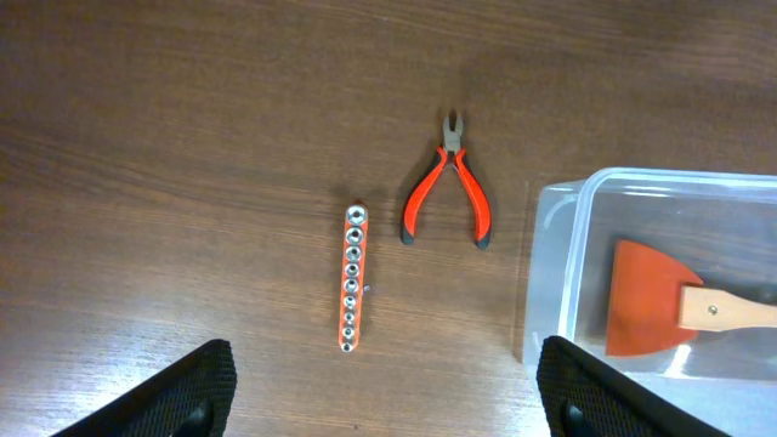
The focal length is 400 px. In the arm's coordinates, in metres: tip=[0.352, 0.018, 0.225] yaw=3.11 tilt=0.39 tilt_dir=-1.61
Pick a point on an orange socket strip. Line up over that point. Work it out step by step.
Orange socket strip: at (355, 240)
Spot straight below the gripper: (387, 241)
Error right in the picture ~ -0.025 m
Error up in the picture ~ 0.002 m
Picture right, in the arm's axes = (cos(yaw), sin(yaw)) = (cos(3.11), sin(3.11)) = (-1.000, 0.032)
Picture up, in the arm's axes = (-sin(yaw), cos(yaw)) = (-0.032, -1.000)
Move = error right * picture right + error up * picture up = -0.025 * (-1.000, 0.032) + 0.002 * (-0.032, -1.000) = (0.025, -0.003) m
New position = tip + move = (0.352, 0.018) + (0.025, -0.003) = (0.377, 0.015) m
Length of the move = sqrt(0.025**2 + (-0.003)**2) = 0.025 m
Lined up to begin with (within 0.02 m)? 0.025 >= 0.02, so no
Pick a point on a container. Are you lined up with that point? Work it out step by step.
Container: at (697, 214)
Spot straight below the gripper: (387, 241)
Error right in the picture ~ 0.263 m
Error up in the picture ~ 0.025 m
Picture right, in the arm's axes = (cos(yaw), sin(yaw)) = (cos(3.11), sin(3.11)) = (-1.000, 0.032)
Picture up, in the arm's axes = (-sin(yaw), cos(yaw)) = (-0.032, -1.000)
Move = error right * picture right + error up * picture up = 0.263 * (-1.000, 0.032) + 0.025 * (-0.032, -1.000) = (-0.264, -0.017) m
New position = tip + move = (0.352, 0.018) + (-0.264, -0.017) = (0.088, 0.001) m
Length of the move = sqrt((-0.264)**2 + (-0.017)**2) = 0.265 m
Lined up (within 0.02 m)? 0.265 >= 0.02, so no
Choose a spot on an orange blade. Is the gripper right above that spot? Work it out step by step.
Orange blade: at (651, 274)
Spot straight below the gripper: (387, 241)
Error right in the picture ~ 0.219 m
Error up in the picture ~ -0.025 m
Picture right, in the arm's axes = (cos(yaw), sin(yaw)) = (cos(3.11), sin(3.11)) = (-1.000, 0.032)
Picture up, in the arm's axes = (-sin(yaw), cos(yaw)) = (-0.032, -1.000)
Move = error right * picture right + error up * picture up = 0.219 * (-1.000, 0.032) + (-0.025) * (-0.032, -1.000) = (-0.218, 0.032) m
New position = tip + move = (0.352, 0.018) + (-0.218, 0.032) = (0.134, 0.050) m
Length of the move = sqrt((-0.218)**2 + 0.032**2) = 0.220 m
Lined up (within 0.02 m)? 0.220 >= 0.02, so no
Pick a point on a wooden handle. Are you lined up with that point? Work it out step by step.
Wooden handle: at (716, 311)
Spot straight below the gripper: (387, 241)
Error right in the picture ~ 0.268 m
Error up in the picture ~ -0.053 m
Picture right, in the arm's axes = (cos(yaw), sin(yaw)) = (cos(3.11), sin(3.11)) = (-1.000, 0.032)
Picture up, in the arm's axes = (-sin(yaw), cos(yaw)) = (-0.032, -1.000)
Move = error right * picture right + error up * picture up = 0.268 * (-1.000, 0.032) + (-0.053) * (-0.032, -1.000) = (-0.266, 0.062) m
New position = tip + move = (0.352, 0.018) + (-0.266, 0.062) = (0.086, 0.080) m
Length of the move = sqrt((-0.266)**2 + 0.062**2) = 0.273 m
Lined up (within 0.02 m)? 0.273 >= 0.02, so no
